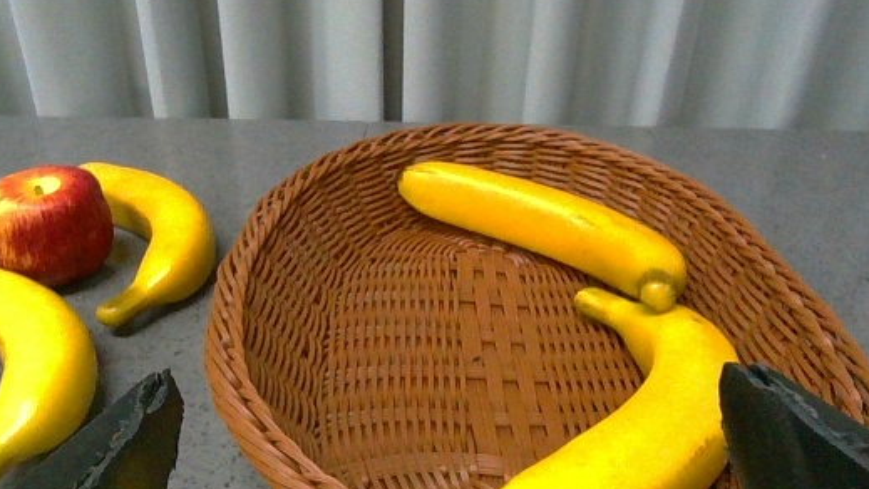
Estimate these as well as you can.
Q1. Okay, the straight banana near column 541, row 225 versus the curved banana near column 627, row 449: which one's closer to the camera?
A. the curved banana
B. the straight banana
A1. A

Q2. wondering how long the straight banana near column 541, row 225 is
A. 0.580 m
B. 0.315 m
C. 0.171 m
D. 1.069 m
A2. C

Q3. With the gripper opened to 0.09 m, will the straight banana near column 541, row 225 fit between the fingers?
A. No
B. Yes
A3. B

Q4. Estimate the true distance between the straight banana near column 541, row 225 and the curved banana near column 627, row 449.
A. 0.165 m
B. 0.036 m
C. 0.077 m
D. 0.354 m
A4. A

